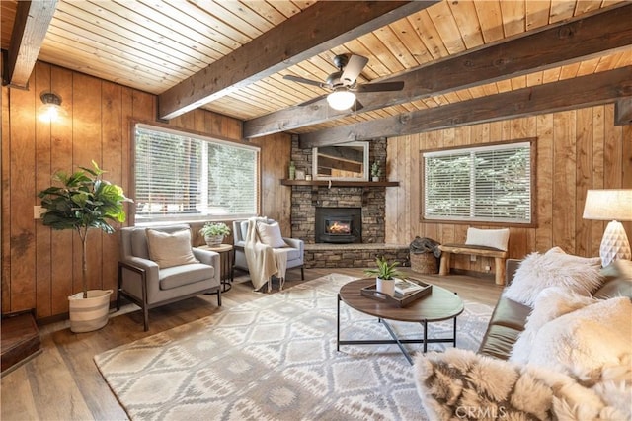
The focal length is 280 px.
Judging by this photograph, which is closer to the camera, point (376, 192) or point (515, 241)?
point (515, 241)

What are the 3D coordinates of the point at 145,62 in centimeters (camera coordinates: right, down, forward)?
(-167, -144, 273)

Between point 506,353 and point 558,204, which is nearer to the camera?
point 506,353

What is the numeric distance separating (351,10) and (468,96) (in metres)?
2.58

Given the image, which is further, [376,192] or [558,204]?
[376,192]

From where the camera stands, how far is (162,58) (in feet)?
8.70

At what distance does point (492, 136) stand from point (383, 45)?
3168 mm

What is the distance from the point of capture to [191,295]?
2.98 metres

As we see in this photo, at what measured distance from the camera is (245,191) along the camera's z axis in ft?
15.8

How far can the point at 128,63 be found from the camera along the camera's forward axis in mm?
2760

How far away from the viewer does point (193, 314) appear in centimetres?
305

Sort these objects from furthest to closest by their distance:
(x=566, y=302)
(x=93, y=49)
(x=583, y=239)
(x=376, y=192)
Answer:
(x=376, y=192), (x=583, y=239), (x=93, y=49), (x=566, y=302)

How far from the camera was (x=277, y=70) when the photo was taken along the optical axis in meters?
2.25

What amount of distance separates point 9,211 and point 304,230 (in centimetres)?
399

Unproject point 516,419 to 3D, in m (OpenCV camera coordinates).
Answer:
(0.48, 0.50, 0.67)

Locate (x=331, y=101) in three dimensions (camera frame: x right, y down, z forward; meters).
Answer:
(0.14, -0.99, 2.54)

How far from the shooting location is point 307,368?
2074mm

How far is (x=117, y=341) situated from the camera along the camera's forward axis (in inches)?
96.1

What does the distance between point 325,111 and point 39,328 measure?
381cm

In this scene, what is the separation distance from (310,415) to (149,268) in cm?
199

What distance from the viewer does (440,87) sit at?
2729 mm

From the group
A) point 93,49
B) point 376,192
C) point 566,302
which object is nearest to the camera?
point 566,302

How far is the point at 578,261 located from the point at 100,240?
14.9ft
